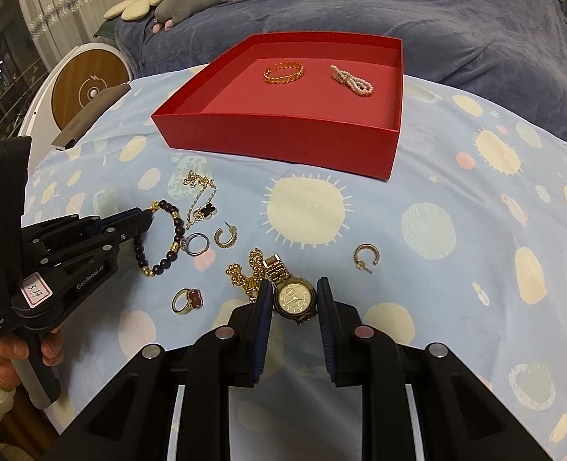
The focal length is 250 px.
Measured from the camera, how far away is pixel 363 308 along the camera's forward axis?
14.4 cm

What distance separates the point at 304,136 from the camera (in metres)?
0.175

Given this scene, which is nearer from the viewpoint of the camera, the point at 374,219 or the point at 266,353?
the point at 266,353

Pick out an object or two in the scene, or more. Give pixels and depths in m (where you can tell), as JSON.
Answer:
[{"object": "gold watch", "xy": [294, 302], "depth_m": 0.120}, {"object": "red-stone ring", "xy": [188, 300]}]

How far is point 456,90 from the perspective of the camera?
24.3cm

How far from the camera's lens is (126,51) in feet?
2.600

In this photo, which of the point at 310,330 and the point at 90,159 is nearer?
the point at 310,330

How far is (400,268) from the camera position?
15.1 cm

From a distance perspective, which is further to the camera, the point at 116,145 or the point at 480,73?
the point at 480,73

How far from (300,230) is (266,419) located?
131 millimetres

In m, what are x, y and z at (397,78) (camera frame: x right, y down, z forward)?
(0.146, -0.196, 0.251)

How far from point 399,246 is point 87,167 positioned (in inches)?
16.60

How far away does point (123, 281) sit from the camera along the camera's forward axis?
0.589ft

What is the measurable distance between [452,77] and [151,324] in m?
0.835

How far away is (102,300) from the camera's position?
0.567 ft

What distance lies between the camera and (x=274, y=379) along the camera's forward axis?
0.128m

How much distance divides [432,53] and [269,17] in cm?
53.7

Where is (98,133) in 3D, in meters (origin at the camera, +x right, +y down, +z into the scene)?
(-0.345, -0.174, 0.336)
